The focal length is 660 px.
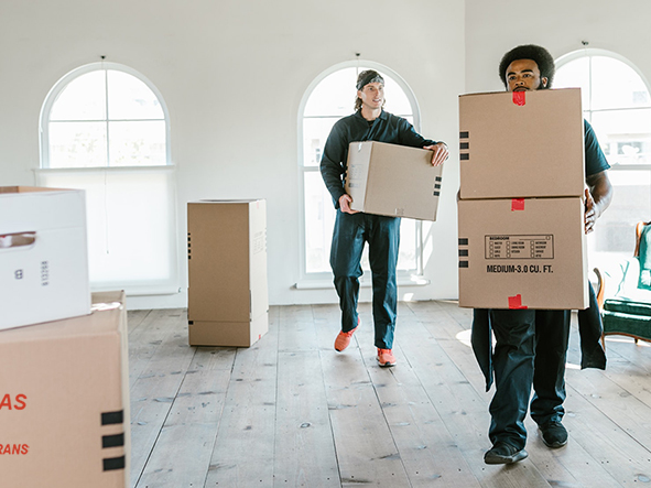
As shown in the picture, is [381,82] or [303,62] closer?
[381,82]

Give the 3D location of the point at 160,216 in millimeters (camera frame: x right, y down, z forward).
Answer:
(-1303, -217, 5131)

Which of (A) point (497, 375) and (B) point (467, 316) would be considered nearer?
(A) point (497, 375)

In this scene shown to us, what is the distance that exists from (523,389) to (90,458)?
159cm

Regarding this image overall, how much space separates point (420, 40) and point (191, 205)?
2477mm

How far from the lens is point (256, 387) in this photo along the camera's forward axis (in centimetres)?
316

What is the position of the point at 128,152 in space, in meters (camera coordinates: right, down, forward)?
(-1.55, -0.72, 5.09)

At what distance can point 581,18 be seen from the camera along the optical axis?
16.4 ft

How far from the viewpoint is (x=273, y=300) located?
17.2 feet

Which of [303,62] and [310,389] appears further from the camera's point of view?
[303,62]

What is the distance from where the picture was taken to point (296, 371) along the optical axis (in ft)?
11.2

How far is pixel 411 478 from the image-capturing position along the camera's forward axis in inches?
85.8

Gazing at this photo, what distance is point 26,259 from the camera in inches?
43.4

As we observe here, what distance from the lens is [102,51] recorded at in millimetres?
4956

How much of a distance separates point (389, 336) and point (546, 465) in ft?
4.38

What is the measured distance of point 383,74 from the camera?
17.4 ft

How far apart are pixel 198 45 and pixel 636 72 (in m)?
3.29

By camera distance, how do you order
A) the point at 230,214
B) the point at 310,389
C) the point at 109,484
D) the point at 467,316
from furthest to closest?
the point at 467,316, the point at 230,214, the point at 310,389, the point at 109,484

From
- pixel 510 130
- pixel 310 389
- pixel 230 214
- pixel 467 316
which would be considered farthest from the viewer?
pixel 467 316

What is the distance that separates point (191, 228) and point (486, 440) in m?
2.11

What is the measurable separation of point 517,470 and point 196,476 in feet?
3.51

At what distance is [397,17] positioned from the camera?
17.0 ft

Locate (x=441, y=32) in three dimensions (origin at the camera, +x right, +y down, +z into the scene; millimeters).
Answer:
(907, -1664, 5218)
